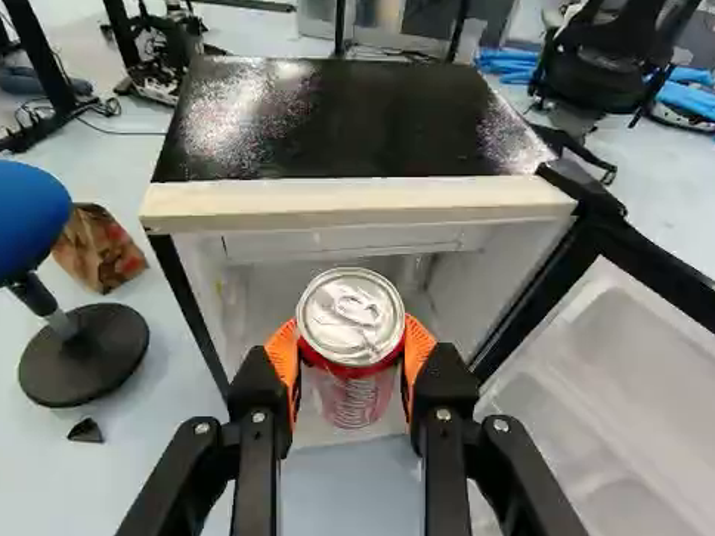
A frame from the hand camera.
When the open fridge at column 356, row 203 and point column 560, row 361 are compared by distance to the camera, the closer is the open fridge at column 356, row 203.
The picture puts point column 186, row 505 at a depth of 10.4 centimeters.
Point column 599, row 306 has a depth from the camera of 36.7 centimeters.
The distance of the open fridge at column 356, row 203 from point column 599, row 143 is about 261.0 centimeters.
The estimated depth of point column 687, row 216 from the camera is 185.8 centimeters.
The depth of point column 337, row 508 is 82.7 centimeters.
